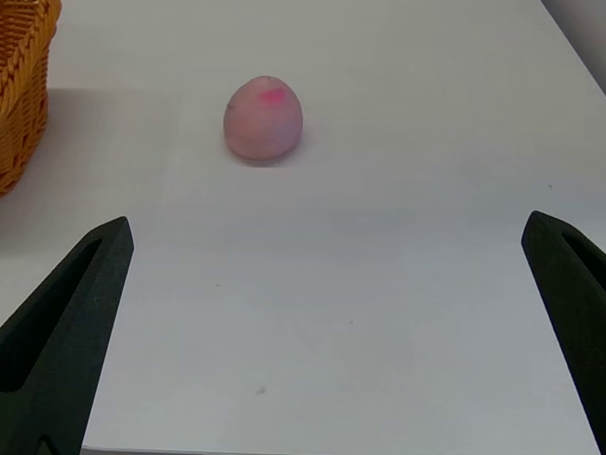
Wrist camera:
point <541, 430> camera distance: 0.298 m
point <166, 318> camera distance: 0.316 m
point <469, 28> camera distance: 0.652 m
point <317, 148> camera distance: 0.452 m
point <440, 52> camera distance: 0.598 m
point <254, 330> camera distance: 0.319 m
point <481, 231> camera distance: 0.406 m
